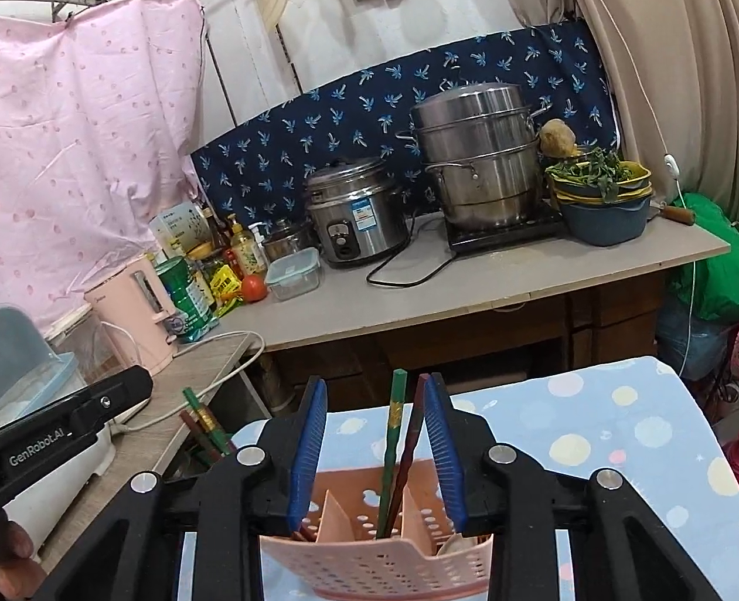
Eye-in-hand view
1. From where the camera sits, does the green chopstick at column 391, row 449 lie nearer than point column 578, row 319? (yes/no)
Yes.
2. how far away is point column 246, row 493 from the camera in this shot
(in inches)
2.7 in.
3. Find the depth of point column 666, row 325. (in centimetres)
74.1 cm.
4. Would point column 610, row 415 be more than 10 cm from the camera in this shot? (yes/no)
Yes.
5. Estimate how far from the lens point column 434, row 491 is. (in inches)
9.8 in.
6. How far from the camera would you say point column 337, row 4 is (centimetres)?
93.6 cm.
